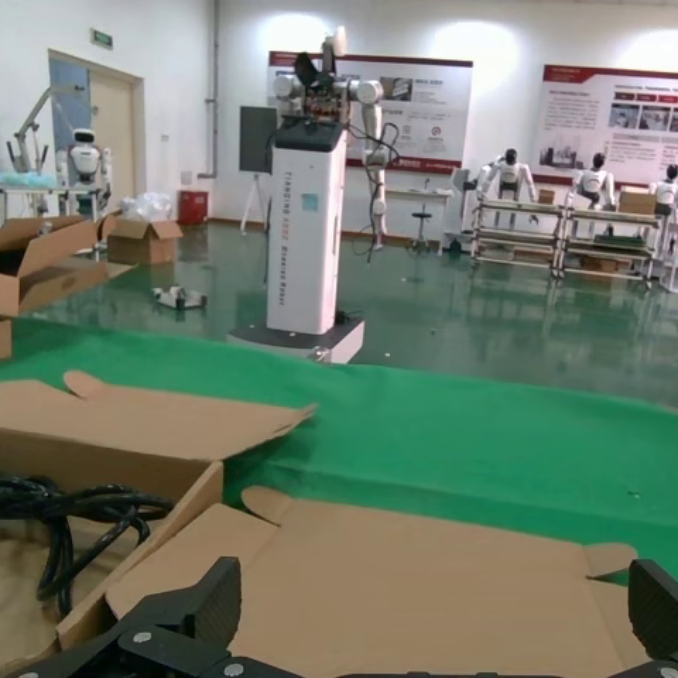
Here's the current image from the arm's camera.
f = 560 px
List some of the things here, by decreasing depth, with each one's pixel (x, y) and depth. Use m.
1. red box: [192, 205]; 6.951 m
2. red and white poster: [427, 100]; 6.605 m
3. metal rack: [483, 239]; 6.499 m
4. white humanoid robot: [513, 174]; 6.333 m
5. white humanoid robot: [595, 184]; 6.274 m
6. metal rack: [644, 254]; 6.066 m
7. green exit sign: [103, 40]; 5.787 m
8. white plastic bag: [149, 206]; 5.616 m
9. white humanoid robot: [92, 164]; 5.353 m
10. open brown cardboard box: [129, 240]; 5.266 m
11. white humanoid robot: [318, 109]; 2.567 m
12. open brown cardboard box: [329, 589]; 0.346 m

